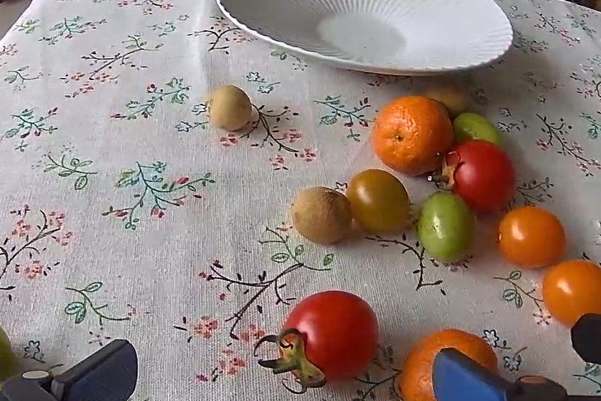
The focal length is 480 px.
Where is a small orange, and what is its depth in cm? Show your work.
Pixel: (414, 126)
Edge pixels: (374, 123), (451, 145)
Span in the image = √((451 − 374)² + (145 − 123)²) = 80 px
Physical span ≈ 4.1 cm
Depth = focal length × physical span / span in the image = 480 × 4.1 / 80 = 24.6 cm
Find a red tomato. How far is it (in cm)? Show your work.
Pixel: (328, 336)
Edge pixels: (292, 374), (365, 302)
Span in the image = √((365 − 292)² + (374 − 302)²) = 103 px
Physical span ≈ 3.7 cm
Depth = focal length × physical span / span in the image = 480 × 3.7 / 103 = 17.2 cm
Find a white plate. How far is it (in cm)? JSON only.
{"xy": [354, 7], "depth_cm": 35.1}
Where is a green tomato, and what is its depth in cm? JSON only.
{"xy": [447, 223], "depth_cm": 20.8}
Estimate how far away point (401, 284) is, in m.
0.21
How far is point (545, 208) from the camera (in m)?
0.24
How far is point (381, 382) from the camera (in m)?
0.18
